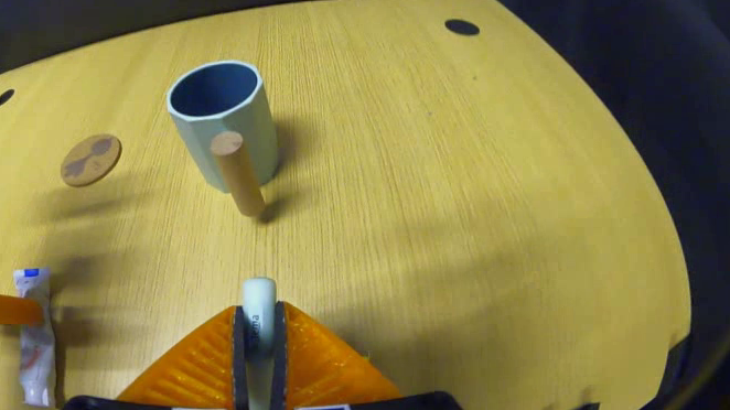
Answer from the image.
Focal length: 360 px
In this image, the depth of pixel (251, 101) is roughly 0.226 m.
In this image, the depth of pixel (461, 392) is roughly 0.208 m.
In this image, the depth of pixel (308, 87) is roughly 0.379 m.
In this image, the depth of pixel (31, 268) is roughly 0.225 m.
